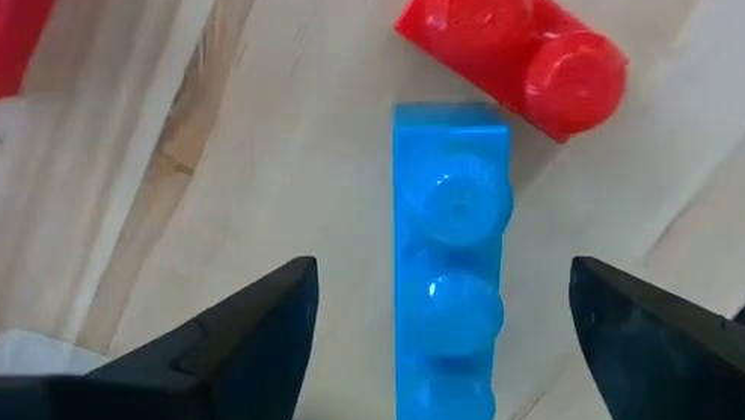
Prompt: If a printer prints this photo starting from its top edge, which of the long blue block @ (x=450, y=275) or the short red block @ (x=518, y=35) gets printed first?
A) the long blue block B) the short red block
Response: B

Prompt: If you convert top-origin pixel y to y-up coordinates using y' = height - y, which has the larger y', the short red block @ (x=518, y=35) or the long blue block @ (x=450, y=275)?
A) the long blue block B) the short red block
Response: B

